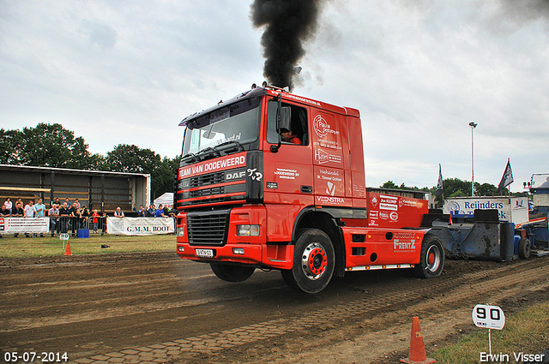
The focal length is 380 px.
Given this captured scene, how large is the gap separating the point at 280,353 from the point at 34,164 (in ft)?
220

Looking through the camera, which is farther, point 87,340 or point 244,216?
point 244,216

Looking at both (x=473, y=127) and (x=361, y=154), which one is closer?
(x=361, y=154)

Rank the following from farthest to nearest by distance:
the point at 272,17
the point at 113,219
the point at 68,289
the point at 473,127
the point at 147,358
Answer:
the point at 473,127 → the point at 113,219 → the point at 272,17 → the point at 68,289 → the point at 147,358

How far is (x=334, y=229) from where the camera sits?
6.50 m

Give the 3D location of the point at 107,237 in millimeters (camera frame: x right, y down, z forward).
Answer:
(-8012, 2678, 18391)

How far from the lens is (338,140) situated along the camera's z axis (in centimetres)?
678

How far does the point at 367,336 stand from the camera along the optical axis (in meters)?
4.43

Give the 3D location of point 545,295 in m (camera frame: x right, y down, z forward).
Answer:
(4.71, 1.96, 6.64)

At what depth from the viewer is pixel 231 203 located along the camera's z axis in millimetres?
5754

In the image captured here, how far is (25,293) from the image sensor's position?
20.4 feet

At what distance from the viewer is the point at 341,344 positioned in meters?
4.12

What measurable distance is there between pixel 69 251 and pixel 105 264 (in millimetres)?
2551

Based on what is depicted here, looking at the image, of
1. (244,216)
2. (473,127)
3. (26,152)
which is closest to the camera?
(244,216)

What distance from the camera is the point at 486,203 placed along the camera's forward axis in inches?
542

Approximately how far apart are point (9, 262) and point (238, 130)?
7.43 meters

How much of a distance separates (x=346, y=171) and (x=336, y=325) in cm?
283

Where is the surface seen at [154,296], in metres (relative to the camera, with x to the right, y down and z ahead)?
(-1.94, 1.87, 6.22)

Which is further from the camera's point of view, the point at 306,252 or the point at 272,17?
the point at 272,17

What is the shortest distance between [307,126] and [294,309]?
115 inches

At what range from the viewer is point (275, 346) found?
13.2 feet

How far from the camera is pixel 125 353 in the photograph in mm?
3748

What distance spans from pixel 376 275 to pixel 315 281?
359 cm
